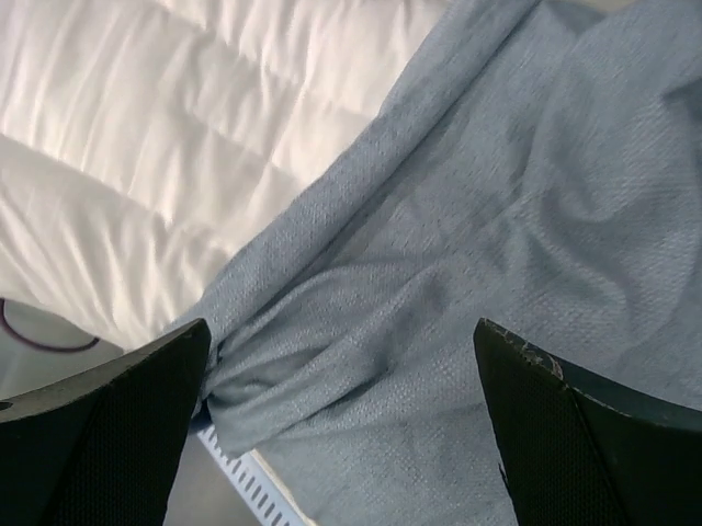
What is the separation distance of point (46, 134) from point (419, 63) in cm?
26.3

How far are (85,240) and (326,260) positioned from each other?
0.162 m

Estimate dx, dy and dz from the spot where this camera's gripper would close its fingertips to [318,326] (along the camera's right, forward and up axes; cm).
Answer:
(-1.6, 11.5, -1.6)

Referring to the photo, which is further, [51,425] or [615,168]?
[615,168]

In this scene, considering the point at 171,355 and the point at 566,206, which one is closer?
the point at 171,355

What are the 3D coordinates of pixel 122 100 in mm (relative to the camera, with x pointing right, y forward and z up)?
(-161, 299, 117)

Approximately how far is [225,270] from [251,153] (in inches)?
3.38

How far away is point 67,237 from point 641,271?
34.4 cm

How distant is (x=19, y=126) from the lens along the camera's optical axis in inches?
11.86

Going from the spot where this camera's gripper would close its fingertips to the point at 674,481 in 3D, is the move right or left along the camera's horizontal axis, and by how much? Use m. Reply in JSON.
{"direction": "right", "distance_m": 0.048}

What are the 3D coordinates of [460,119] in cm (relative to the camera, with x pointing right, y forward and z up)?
(6.7, 26.2, 9.0)

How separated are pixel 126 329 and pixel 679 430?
298mm

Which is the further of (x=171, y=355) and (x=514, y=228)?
(x=514, y=228)

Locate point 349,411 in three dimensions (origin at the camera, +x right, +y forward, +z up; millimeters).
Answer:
(-1, 258, -87)

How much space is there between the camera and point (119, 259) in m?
0.283

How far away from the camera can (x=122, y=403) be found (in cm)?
9.2

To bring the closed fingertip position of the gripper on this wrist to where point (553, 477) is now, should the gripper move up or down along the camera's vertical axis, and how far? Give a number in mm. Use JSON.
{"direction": "down", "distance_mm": 26}

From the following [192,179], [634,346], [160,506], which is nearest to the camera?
[160,506]

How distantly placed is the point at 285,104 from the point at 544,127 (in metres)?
0.169

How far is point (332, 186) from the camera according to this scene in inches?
10.58

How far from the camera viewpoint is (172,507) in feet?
1.544

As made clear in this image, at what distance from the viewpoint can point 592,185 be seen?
232 mm

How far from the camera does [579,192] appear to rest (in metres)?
0.233

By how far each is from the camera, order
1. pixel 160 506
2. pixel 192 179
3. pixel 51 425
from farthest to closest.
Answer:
pixel 192 179 → pixel 160 506 → pixel 51 425

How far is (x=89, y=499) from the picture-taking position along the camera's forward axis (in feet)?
0.267

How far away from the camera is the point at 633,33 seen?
23.2 cm

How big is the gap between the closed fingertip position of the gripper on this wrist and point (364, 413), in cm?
12.6
